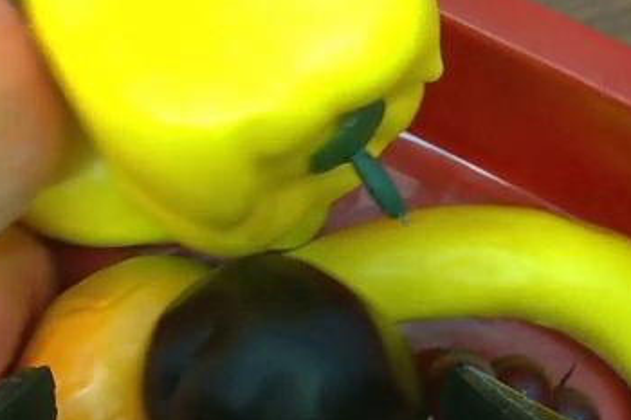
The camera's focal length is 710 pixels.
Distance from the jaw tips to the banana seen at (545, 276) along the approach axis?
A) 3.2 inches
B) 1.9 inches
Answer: B) 1.9 inches
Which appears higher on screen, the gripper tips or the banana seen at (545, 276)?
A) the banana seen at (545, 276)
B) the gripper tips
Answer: A) the banana seen at (545, 276)
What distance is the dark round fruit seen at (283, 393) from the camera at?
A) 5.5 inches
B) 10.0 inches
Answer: A) 5.5 inches
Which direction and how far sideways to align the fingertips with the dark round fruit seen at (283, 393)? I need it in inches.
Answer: Right: 0.3 inches.
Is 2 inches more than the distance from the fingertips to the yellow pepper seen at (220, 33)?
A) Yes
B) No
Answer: B) No
